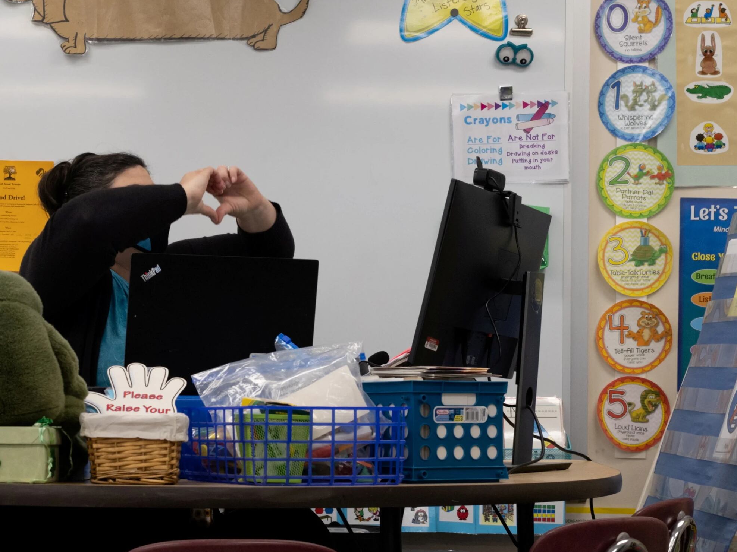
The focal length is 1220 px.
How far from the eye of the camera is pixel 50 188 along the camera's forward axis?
2.66m

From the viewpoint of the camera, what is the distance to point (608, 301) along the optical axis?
136 inches

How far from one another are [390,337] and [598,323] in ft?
1.84

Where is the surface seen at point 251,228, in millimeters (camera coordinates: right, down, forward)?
(-248, -101, 2590)

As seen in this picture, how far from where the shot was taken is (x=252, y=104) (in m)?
3.38

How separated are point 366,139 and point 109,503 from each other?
2003 millimetres

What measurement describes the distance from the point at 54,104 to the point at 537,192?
52.7 inches

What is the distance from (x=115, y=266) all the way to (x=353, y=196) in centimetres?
100

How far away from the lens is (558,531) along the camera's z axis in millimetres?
1750

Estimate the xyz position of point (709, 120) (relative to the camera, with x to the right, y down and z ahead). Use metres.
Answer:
(0.91, -0.42, 3.51)

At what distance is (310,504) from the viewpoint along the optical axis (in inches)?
63.0

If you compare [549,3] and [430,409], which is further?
[549,3]

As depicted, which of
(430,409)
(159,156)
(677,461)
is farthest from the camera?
(159,156)

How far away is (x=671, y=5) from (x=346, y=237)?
1.08 metres

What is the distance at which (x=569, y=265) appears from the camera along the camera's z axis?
3.40 m

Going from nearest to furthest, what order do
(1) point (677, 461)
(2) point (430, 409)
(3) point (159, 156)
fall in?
(2) point (430, 409), (1) point (677, 461), (3) point (159, 156)

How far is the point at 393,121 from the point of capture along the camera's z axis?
342 centimetres

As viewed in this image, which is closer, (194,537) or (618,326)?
(194,537)

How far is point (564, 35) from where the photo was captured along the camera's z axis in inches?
136

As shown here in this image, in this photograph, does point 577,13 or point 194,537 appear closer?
point 194,537

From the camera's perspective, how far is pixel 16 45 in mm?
3315

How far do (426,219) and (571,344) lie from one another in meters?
0.52

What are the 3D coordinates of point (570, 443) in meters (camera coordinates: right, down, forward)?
(0.53, 0.45, 3.38)
